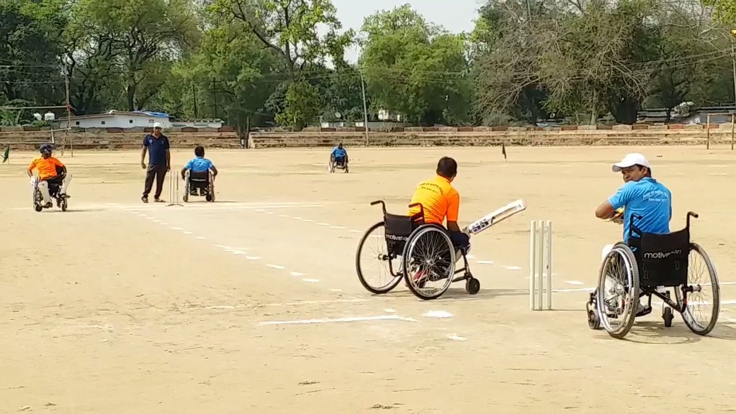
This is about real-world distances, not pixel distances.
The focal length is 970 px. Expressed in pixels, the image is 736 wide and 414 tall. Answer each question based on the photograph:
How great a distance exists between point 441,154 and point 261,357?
5498 cm

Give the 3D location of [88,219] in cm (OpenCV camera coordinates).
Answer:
(-499, 22, 1728)

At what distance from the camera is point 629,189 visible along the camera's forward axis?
7484 mm

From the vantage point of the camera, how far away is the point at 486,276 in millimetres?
11031

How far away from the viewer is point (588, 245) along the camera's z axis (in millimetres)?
13586

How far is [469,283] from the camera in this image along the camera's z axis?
31.1 feet

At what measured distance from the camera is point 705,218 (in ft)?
56.7

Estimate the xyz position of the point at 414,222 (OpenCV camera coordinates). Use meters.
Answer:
(0.44, 0.15, 9.23)

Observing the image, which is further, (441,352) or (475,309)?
(475,309)

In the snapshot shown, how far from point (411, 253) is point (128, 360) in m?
3.18

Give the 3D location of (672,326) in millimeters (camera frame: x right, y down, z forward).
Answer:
(2495, 978, 7934)

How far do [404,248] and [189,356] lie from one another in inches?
108

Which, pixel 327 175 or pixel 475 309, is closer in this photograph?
pixel 475 309

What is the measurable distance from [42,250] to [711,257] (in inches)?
340

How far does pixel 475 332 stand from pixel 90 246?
24.1ft

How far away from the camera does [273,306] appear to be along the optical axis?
29.1 feet

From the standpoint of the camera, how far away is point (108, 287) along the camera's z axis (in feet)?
32.6

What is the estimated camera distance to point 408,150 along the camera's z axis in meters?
68.3

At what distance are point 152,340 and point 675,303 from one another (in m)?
4.12

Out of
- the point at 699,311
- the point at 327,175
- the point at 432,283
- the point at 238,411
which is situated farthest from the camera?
the point at 327,175

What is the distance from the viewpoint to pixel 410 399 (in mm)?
5633

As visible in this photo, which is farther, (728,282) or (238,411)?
(728,282)

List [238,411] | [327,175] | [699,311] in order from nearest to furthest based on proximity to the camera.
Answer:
1. [238,411]
2. [699,311]
3. [327,175]
